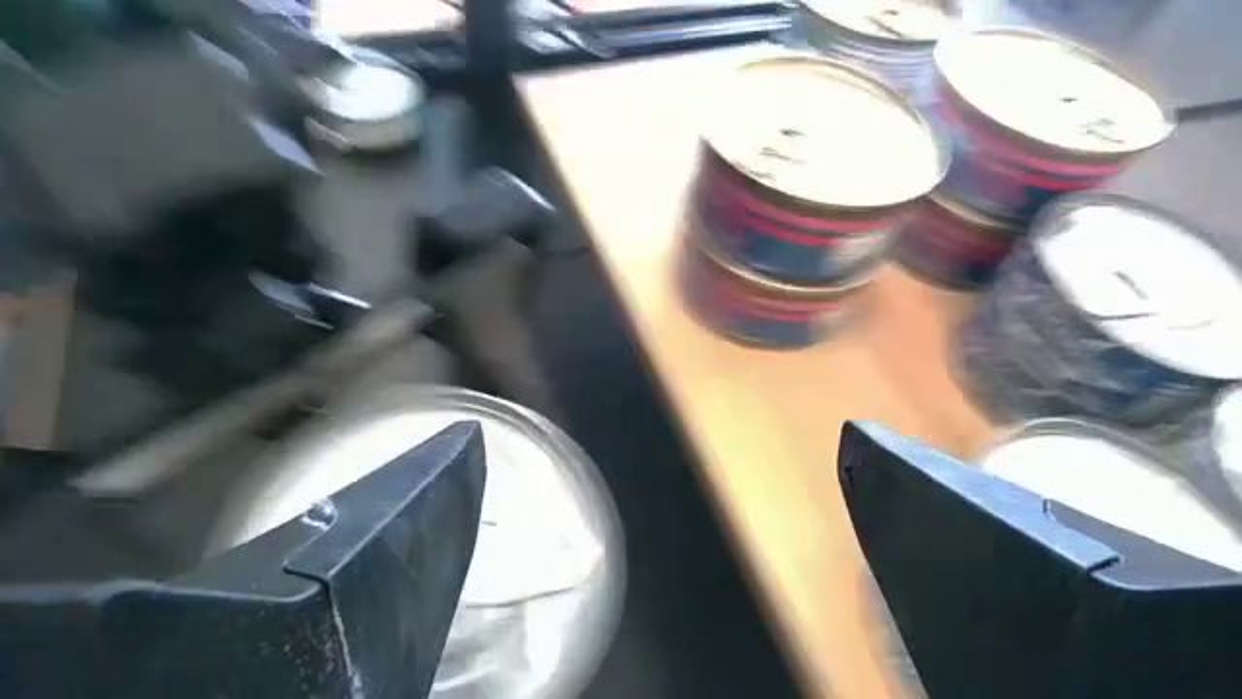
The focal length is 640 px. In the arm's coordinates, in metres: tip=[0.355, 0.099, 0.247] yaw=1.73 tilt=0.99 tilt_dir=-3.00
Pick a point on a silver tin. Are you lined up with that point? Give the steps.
Silver tin: at (536, 618)
Going straight down, the gripper lands at: (638, 613)
Gap right in the picture ≈ -0.026 m
Gap up in the picture ≈ -0.016 m
Picture right, in the arm's axes = (cos(yaw), sin(yaw)) = (cos(1.73), sin(1.73)) = (-0.159, 0.987)
Picture up, in the arm's axes = (-sin(yaw), cos(yaw)) = (-0.987, -0.159)
Move = gap right × picture right + gap up × picture up = -0.026 × (-0.159, 0.987) + (-0.016) × (-0.987, -0.159) = (0.020, -0.023) m
New position = tip + move = (0.355, 0.099) + (0.020, -0.023) = (0.375, 0.076) m
Distance to move = √(0.020² + (-0.023)²) = 0.030 m
Lined up (within 0.02 m)? 0.030 ≥ 0.02, so no
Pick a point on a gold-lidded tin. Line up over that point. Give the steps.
Gold-lidded tin: at (773, 313)
Going straight down, the gripper lands at: (638, 613)
Gap right in the picture ≈ 0.052 m
Gap up in the picture ≈ 0.106 m
Picture right, in the arm's axes = (cos(yaw), sin(yaw)) = (cos(1.73), sin(1.73)) = (-0.159, 0.987)
Picture up, in the arm's axes = (-sin(yaw), cos(yaw)) = (-0.987, -0.159)
Move = gap right × picture right + gap up × picture up = 0.052 × (-0.159, 0.987) + 0.106 × (-0.987, -0.159) = (-0.113, 0.034) m
New position = tip + move = (0.355, 0.099) + (-0.113, 0.034) = (0.242, 0.133) m
Distance to move = √((-0.113)² + 0.034²) = 0.118 m
Lined up before the move (within 0.02 m)? 0.118 ≥ 0.02, so no
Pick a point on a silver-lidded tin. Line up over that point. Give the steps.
Silver-lidded tin: at (1101, 332)
Going straight down, the gripper lands at: (638, 613)
Gap right in the picture ≈ 0.150 m
Gap up in the picture ≈ 0.077 m
Picture right, in the arm's axes = (cos(yaw), sin(yaw)) = (cos(1.73), sin(1.73)) = (-0.159, 0.987)
Picture up, in the arm's axes = (-sin(yaw), cos(yaw)) = (-0.987, -0.159)
Move = gap right × picture right + gap up × picture up = 0.150 × (-0.159, 0.987) + 0.077 × (-0.987, -0.159) = (-0.100, 0.136) m
New position = tip + move = (0.355, 0.099) + (-0.100, 0.136) = (0.255, 0.235) m
Distance to move = √((-0.100)² + 0.136²) = 0.169 m
Lined up before the move (within 0.02 m)? 0.169 ≥ 0.02, so no
